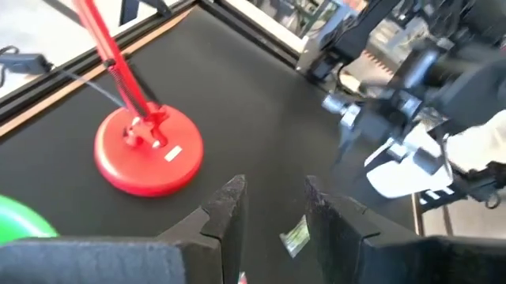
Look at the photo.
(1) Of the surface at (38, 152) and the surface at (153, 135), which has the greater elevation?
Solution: the surface at (153, 135)
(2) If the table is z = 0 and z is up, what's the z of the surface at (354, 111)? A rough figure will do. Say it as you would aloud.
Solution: seventeen centimetres
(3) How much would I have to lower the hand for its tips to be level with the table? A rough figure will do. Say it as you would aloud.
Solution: twenty-seven centimetres
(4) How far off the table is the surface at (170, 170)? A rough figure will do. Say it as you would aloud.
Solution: three centimetres
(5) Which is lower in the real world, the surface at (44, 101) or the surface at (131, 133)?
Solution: the surface at (44, 101)
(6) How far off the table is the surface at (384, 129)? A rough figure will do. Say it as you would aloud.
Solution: twenty-one centimetres
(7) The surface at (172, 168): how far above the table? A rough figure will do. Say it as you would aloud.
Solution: three centimetres
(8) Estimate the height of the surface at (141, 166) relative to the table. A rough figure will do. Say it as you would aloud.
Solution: three centimetres
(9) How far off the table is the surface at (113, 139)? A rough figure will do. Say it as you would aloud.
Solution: three centimetres
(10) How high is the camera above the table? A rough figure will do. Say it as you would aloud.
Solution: thirty-six centimetres
